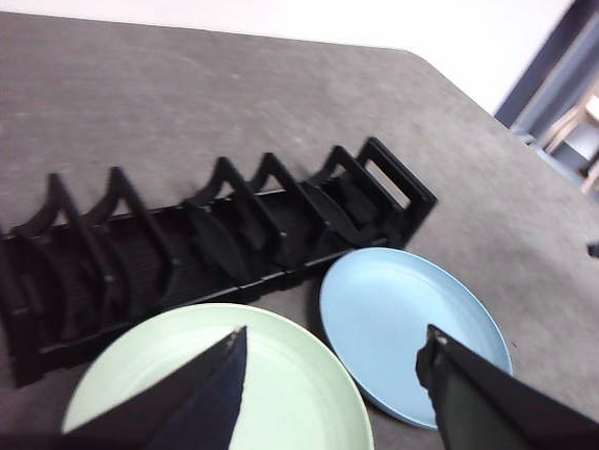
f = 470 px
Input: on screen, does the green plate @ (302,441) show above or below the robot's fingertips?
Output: In the shot, the green plate @ (302,441) is below the robot's fingertips.
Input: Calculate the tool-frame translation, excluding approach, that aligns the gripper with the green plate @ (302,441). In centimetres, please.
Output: It's 2.5 centimetres to the left and 18.4 centimetres down.
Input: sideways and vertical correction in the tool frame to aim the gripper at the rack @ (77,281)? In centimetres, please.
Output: To center the rack @ (77,281) on the tool axis, the gripper moves 19.2 centimetres to the left and 7.6 centimetres down.
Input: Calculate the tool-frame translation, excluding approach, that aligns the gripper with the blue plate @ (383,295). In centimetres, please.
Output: Aligning the claw with the blue plate @ (383,295) in gripper coordinates takes 4.9 centimetres to the right and 14.9 centimetres down.
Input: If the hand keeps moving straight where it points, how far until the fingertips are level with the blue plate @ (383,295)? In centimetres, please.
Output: It's 32.9 centimetres.
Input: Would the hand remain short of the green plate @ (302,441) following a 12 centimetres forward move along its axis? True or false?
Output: true
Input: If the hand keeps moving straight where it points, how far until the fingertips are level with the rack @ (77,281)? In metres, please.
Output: The rack @ (77,281): 0.205 metres.
